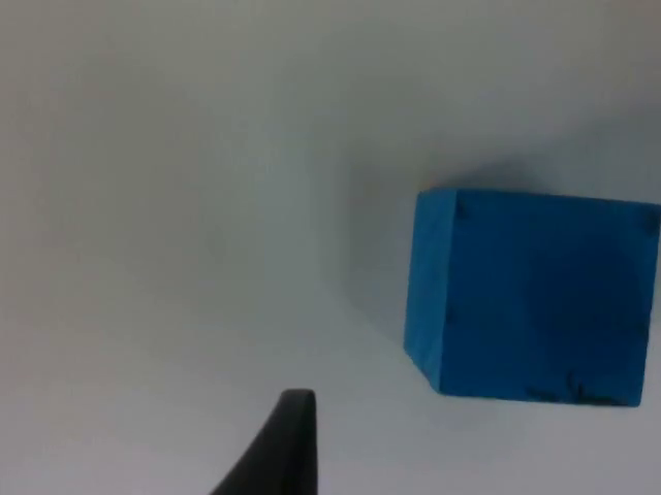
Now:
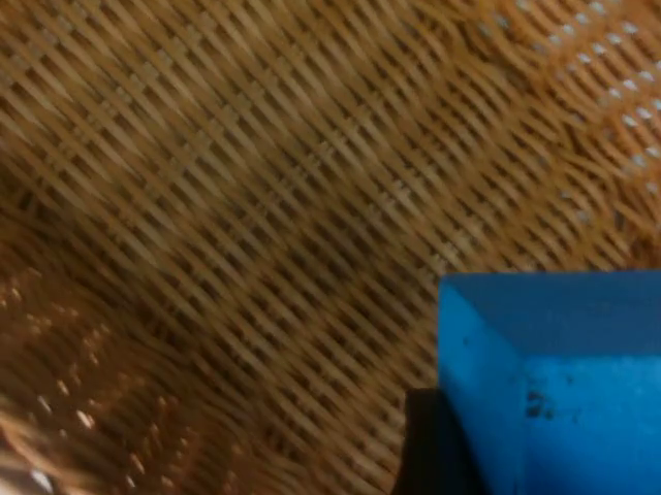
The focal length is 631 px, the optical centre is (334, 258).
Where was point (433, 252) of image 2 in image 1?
out of view
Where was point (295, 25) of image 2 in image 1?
out of view
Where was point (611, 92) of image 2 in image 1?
out of view
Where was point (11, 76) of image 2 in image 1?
out of view
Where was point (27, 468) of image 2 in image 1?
out of view
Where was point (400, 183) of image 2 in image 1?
out of view
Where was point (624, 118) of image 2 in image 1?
out of view
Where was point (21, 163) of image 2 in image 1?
out of view
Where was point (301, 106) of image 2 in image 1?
out of view
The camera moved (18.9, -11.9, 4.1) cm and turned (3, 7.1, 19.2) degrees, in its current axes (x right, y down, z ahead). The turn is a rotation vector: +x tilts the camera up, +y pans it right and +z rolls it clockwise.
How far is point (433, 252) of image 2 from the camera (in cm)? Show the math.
Match in image 1: out of view, so can't triangulate
Estimated depth ≈ 19.3 cm
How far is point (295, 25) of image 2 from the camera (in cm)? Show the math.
Match in image 1: out of view, so can't triangulate
Estimated depth ≈ 18.8 cm
